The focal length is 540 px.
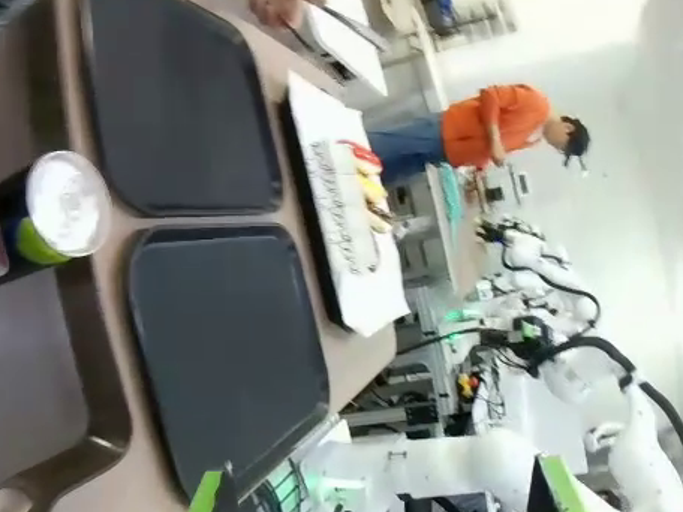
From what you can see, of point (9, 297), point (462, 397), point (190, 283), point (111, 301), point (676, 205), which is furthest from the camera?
point (676, 205)

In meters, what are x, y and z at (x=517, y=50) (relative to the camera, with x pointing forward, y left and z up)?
(4.257, -1.478, 1.792)

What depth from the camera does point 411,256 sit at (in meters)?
3.01

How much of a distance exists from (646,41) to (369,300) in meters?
4.34

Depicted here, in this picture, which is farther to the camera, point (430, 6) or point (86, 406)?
point (430, 6)

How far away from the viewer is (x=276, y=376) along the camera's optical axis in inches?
24.55

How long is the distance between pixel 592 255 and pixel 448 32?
2244mm

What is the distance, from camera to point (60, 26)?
388 millimetres

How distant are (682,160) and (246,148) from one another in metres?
4.34

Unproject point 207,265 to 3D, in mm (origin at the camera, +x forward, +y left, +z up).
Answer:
(540, 137, -8)

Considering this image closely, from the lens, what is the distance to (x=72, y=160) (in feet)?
0.79

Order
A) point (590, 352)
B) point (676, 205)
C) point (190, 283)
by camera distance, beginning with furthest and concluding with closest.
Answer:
point (676, 205)
point (590, 352)
point (190, 283)

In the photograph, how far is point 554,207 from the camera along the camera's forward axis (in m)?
4.35

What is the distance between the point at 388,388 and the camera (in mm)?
2695

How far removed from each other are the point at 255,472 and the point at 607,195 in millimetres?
4406

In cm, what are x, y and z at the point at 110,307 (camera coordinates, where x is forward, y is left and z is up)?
(39.7, 18.2, -3.7)

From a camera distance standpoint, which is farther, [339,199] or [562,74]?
[562,74]

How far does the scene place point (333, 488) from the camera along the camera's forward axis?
969 millimetres

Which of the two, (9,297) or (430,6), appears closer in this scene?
(9,297)

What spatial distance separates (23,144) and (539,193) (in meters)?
4.49

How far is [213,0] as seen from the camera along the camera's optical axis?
66.1 cm

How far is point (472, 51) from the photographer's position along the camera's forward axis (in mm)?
4375

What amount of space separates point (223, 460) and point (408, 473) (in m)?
0.55
